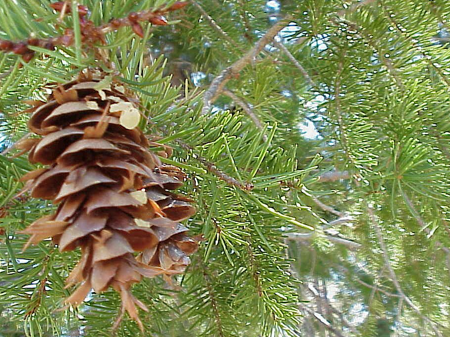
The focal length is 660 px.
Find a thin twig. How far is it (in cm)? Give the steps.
Pixel: (241, 64)
Edge pixels: (202, 111), (287, 17)
Apparent size = sqrt((287 - 202)^2 + (111 - 17)^2) = 127 px
Physical size ≈ 7.2 cm
Distance = focal length * physical size / apparent size = 660 * 7.2 / 127 = 37.4 cm
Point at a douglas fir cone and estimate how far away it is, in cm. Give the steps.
Pixel: (106, 190)
Edge pixels: (64, 84), (140, 325)
Apparent size = sqrt((140 - 64)^2 + (325 - 84)^2) = 253 px
Physical size ≈ 7.7 cm
Distance = focal length * physical size / apparent size = 660 * 7.7 / 253 = 20.1 cm
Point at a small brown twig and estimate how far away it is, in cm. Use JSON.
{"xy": [86, 29], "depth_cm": 18.7}
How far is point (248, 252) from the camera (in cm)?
30.4
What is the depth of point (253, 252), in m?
0.307
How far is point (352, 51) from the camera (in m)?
0.338
